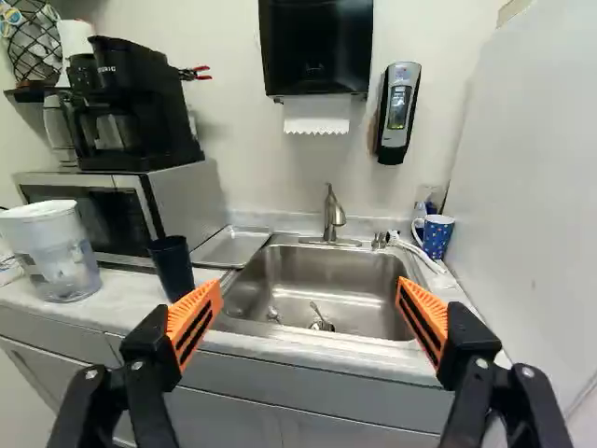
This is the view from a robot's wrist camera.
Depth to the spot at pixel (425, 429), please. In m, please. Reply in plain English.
It's about 0.487 metres away.
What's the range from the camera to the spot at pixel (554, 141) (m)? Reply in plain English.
Roughly 0.363 metres.
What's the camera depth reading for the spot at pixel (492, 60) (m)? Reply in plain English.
Its depth is about 0.561 metres.
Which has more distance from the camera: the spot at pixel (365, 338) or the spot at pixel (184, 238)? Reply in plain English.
That would be the spot at pixel (184, 238).
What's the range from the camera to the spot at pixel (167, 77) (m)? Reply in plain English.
0.661 metres, roughly.
